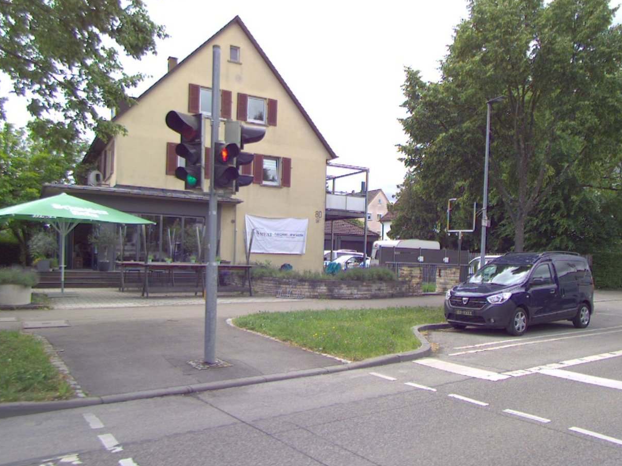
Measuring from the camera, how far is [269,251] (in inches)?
954

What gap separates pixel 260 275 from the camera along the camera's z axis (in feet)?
59.2

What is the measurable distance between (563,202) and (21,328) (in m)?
29.0

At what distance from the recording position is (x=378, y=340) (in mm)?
8557

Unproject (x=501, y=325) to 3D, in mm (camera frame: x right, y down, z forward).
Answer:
(4465, 2096, 11881)

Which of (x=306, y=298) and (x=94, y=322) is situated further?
(x=306, y=298)

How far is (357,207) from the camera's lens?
89.4ft

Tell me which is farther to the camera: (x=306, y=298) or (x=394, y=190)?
(x=394, y=190)

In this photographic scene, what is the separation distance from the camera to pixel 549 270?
12091 mm

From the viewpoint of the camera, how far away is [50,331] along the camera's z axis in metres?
8.67

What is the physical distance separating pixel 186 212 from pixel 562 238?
21549mm

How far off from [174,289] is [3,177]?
1089cm

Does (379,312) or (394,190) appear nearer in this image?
(379,312)

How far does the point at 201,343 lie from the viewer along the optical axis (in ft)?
26.2

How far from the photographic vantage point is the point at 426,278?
72.9ft

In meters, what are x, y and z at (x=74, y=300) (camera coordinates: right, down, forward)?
(-6.22, 1.71, 13.11)

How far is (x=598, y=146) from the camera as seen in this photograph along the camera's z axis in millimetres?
17444

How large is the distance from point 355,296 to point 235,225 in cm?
850

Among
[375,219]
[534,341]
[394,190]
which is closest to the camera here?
[534,341]

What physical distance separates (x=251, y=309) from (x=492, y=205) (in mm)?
27707

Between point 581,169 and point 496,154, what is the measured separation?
2.91m

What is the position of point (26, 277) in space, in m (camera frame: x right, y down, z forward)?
(-6.81, 1.03, 11.94)

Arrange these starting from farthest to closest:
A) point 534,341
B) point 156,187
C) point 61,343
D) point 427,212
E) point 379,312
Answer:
point 427,212
point 156,187
point 379,312
point 534,341
point 61,343
